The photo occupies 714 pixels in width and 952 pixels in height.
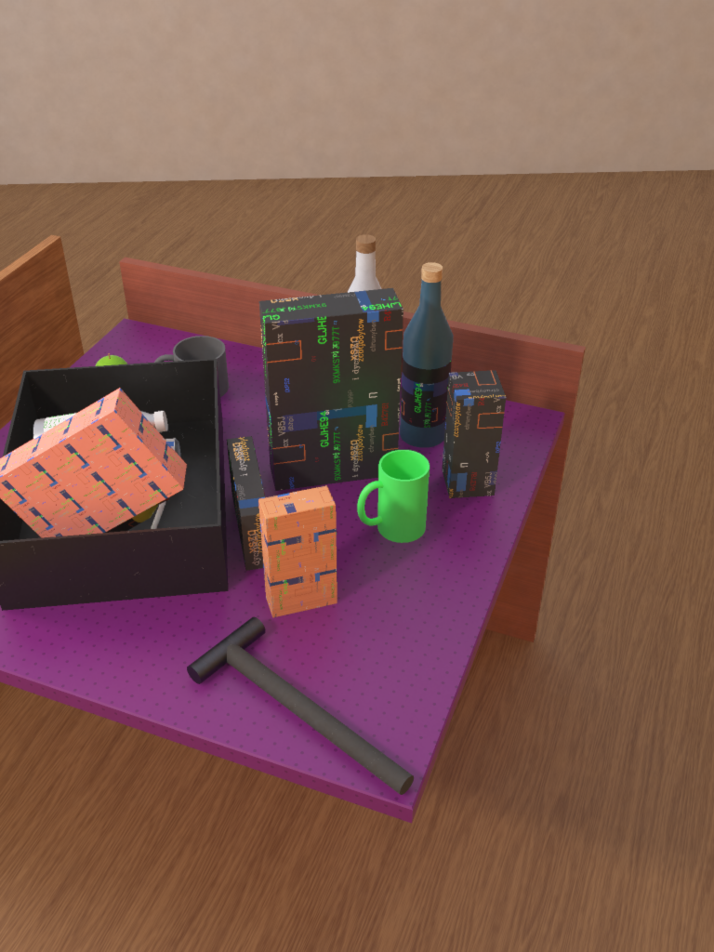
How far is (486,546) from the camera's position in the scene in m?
1.430

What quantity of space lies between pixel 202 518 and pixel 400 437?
1.185 ft

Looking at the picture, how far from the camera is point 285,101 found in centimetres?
376.5

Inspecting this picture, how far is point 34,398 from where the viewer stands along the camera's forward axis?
159.1 cm

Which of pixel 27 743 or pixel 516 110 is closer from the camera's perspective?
pixel 27 743

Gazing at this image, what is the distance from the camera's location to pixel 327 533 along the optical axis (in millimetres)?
1256

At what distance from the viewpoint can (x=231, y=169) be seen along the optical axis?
12.857 feet

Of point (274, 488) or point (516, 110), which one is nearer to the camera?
point (274, 488)

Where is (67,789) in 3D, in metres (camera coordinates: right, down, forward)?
(-0.526, 0.570, 1.813)

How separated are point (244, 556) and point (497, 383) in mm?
434

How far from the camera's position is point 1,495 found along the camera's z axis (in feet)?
4.246

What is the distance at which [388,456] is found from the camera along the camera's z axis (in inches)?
55.51

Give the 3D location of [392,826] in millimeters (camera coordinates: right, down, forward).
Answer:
(63, 617, 1759)

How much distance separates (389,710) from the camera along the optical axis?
3.954 feet

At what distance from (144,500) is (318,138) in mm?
2882

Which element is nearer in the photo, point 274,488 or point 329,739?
point 329,739

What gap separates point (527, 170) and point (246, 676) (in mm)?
3235
